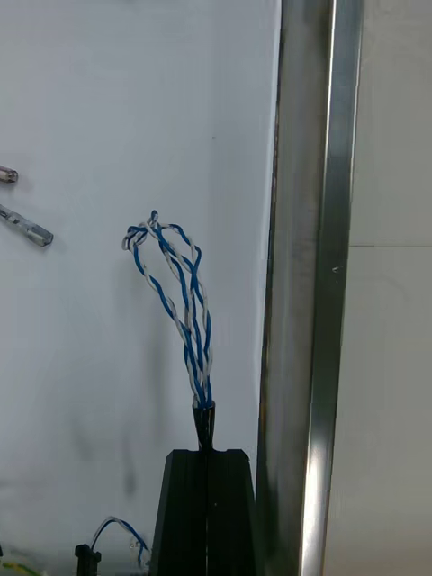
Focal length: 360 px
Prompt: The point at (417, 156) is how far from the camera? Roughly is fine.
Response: Somewhere near 16 cm.

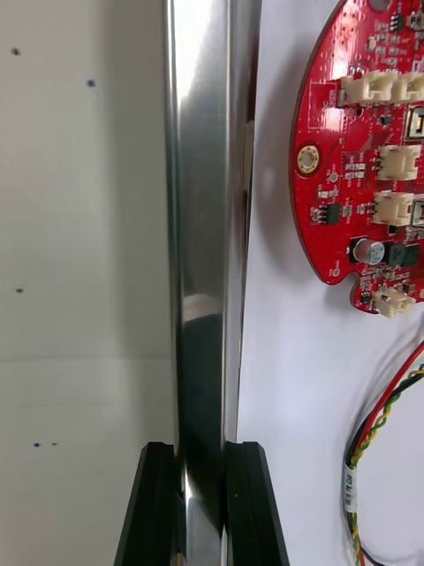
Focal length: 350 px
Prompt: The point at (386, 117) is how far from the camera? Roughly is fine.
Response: Somewhere near 11 cm.

